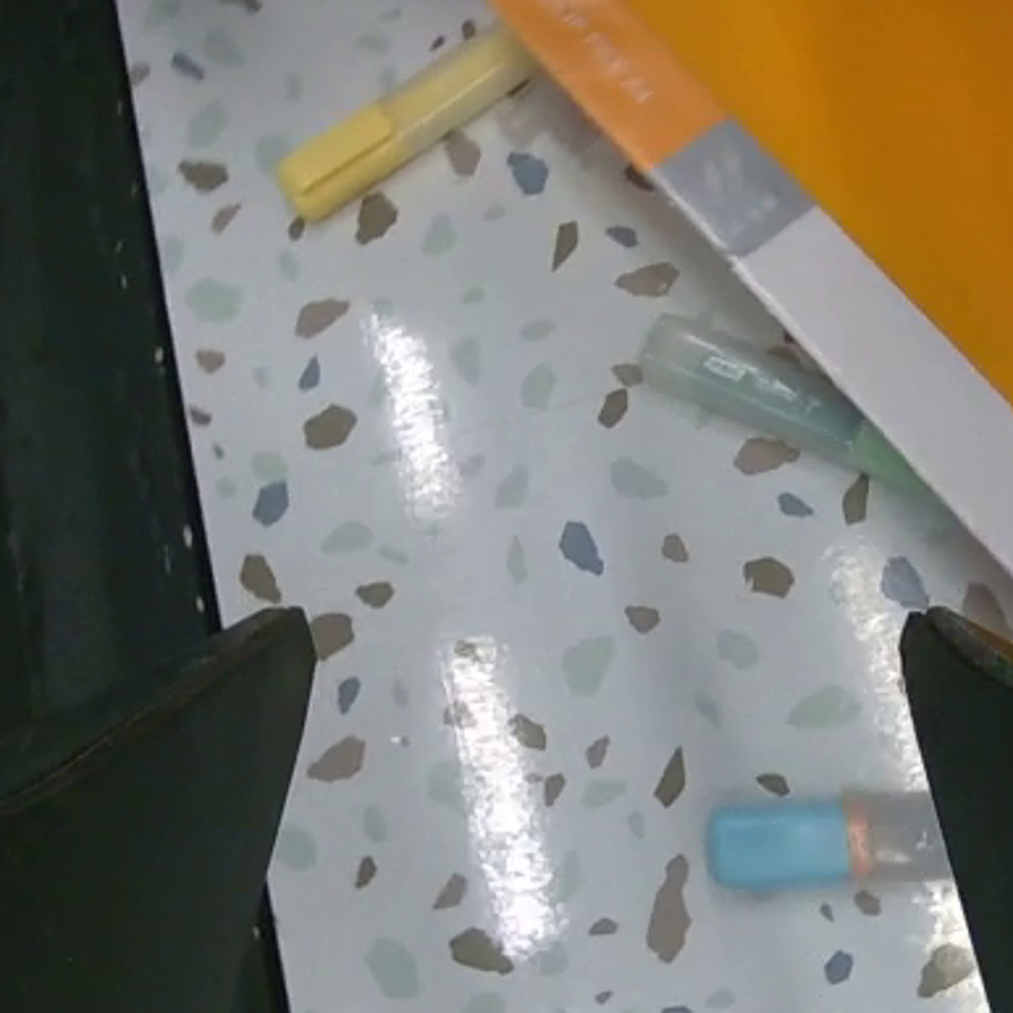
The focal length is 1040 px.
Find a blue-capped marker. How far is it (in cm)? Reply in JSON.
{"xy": [817, 841], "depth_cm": 29.7}
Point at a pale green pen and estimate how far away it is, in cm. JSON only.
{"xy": [759, 384], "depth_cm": 32.6}
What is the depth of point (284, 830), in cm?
33.0
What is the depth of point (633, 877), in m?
0.32
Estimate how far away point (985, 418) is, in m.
0.30
